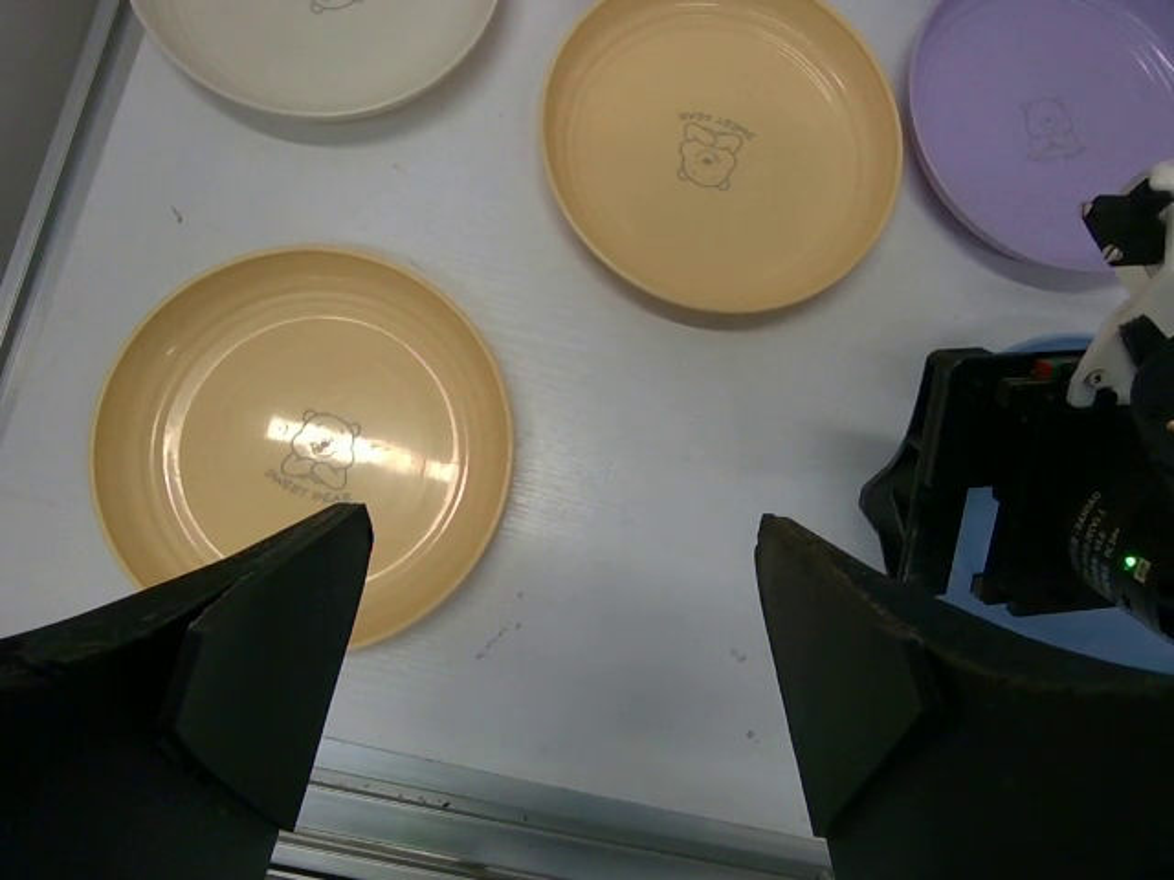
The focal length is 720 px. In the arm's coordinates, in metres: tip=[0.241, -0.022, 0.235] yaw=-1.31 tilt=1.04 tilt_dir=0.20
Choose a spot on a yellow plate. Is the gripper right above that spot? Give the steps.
Yellow plate: at (307, 380)
Where the gripper would land: (527, 547)
Error right in the image ≈ -0.115 m
Error up in the image ≈ 0.082 m
Image right, in the arm's axes = (cos(yaw), sin(yaw)) = (cos(-1.31), sin(-1.31)) = (0.258, -0.966)
Image up, in the arm's axes = (-sin(yaw), cos(yaw)) = (0.966, 0.258)
Move = error right × image right + error up × image up = -0.115 × (0.258, -0.966) + 0.082 × (0.966, 0.258) = (0.050, 0.132) m
Target = tip + move = (0.241, -0.022) + (0.050, 0.132) = (0.291, 0.110) m
Length of the move = √(0.050² + 0.132²) = 0.141 m
Lined up (within 0.02 m)? 0.141 ≥ 0.02, so no
